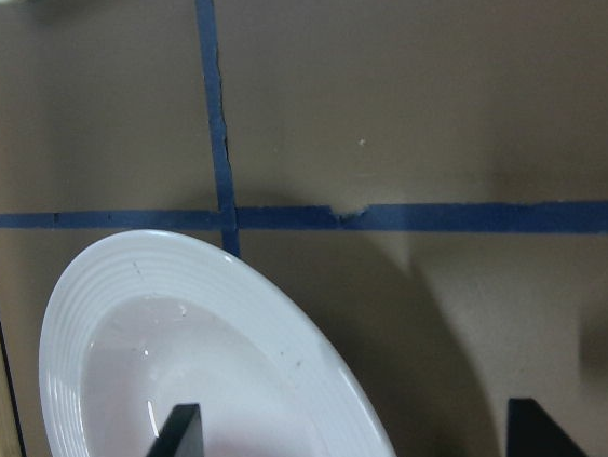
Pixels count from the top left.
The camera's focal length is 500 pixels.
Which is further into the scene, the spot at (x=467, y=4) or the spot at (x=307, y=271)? the spot at (x=307, y=271)
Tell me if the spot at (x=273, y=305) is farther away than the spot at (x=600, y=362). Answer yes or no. yes
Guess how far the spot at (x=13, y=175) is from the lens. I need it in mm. 325 mm
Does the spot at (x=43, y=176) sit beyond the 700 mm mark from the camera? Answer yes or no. no
